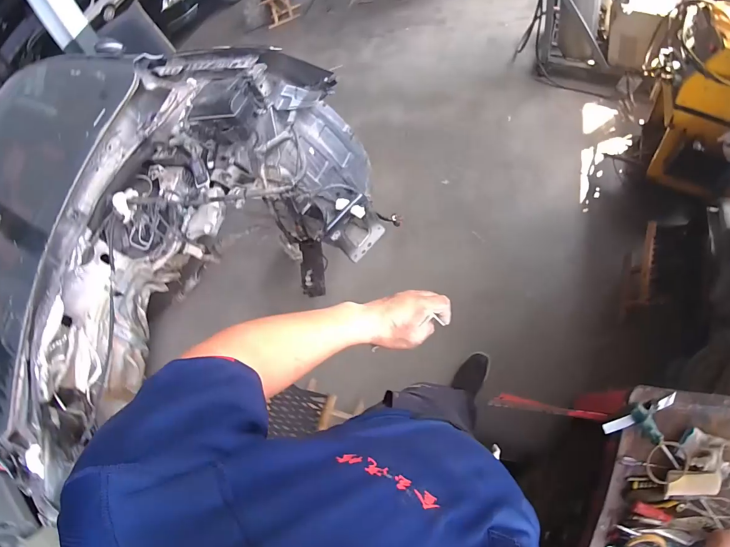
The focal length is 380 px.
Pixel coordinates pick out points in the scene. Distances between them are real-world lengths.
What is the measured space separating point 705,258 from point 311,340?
1415mm

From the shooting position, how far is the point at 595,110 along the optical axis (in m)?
1.592

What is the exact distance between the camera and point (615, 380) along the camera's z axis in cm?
117.6

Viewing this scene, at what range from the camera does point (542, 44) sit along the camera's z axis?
168.8 centimetres

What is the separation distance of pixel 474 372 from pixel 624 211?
3.121 feet

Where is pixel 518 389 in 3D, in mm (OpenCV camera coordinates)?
(575, 461, 1351)

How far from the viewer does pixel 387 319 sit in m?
0.524

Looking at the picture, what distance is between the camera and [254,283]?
1.700 metres

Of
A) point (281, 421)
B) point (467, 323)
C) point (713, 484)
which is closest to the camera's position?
point (713, 484)

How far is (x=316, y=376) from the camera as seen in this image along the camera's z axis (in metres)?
1.668

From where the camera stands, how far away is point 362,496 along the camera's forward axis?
7.94 inches

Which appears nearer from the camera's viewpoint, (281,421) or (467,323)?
(281,421)

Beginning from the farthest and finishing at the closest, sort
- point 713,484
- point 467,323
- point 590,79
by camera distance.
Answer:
point 590,79, point 467,323, point 713,484

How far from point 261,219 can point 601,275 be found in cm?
138.6

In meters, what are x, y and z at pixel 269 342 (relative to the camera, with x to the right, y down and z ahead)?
(-0.112, 0.078, 0.424)

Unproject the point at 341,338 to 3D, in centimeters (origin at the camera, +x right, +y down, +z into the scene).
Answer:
(-3.2, 8.4, 50.1)

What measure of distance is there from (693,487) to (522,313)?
1062mm

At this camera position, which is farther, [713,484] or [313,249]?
[313,249]

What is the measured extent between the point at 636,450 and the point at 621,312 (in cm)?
91.2

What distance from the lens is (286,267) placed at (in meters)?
1.712

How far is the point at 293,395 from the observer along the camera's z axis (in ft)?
4.275

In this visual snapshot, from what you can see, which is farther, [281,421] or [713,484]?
[281,421]

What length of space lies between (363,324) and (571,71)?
2.080 meters
